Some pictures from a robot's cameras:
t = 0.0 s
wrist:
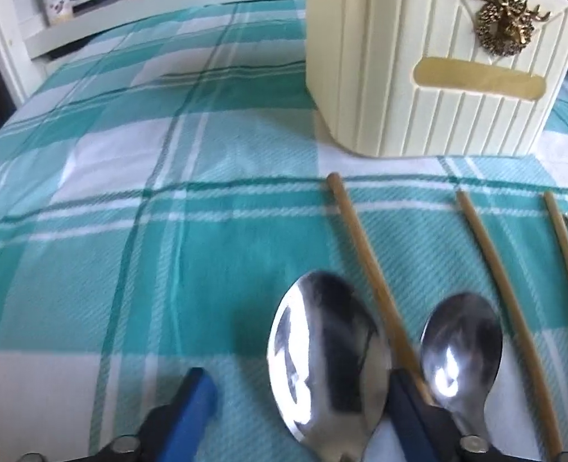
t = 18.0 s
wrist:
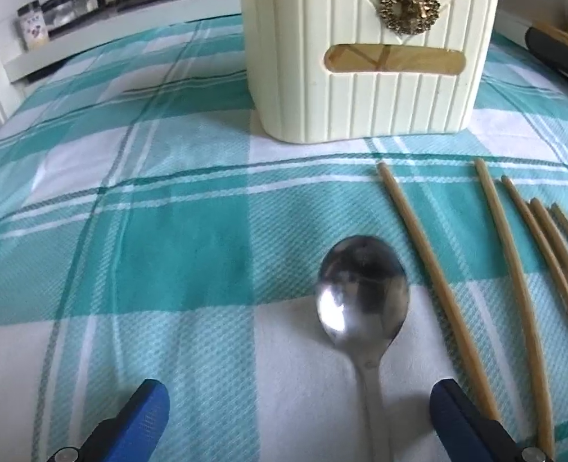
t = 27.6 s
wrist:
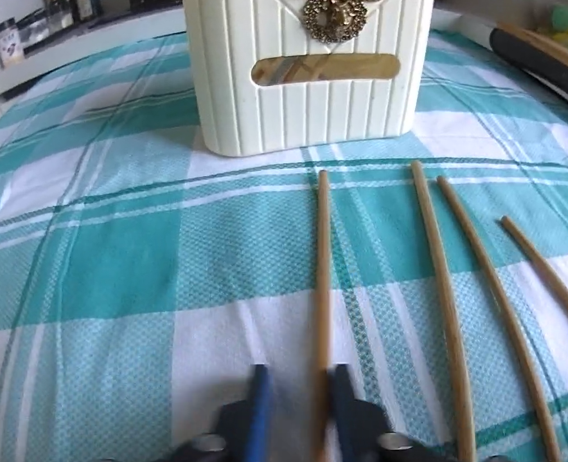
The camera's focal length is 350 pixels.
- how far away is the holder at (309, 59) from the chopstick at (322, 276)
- Estimated: 12.9 cm.
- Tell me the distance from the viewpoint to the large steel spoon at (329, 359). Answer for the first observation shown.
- Around 10.3 cm.
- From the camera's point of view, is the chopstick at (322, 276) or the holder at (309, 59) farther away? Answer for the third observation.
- The holder is further.
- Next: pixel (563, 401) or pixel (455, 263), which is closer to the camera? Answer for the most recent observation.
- Should be pixel (563, 401).
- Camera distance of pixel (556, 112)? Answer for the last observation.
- Approximately 33.4 cm.
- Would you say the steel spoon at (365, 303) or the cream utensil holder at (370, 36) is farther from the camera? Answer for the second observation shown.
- Looks like the cream utensil holder.
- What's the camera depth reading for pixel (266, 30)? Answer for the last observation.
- It's 17.2 cm away.
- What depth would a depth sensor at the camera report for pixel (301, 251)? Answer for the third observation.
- Around 16.5 cm.
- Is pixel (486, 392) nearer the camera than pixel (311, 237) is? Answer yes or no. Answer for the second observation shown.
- Yes
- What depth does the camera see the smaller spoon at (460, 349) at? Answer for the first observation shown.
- Depth: 9.9 cm.
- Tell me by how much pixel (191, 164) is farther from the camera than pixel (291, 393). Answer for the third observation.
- It's 11.1 cm farther away.
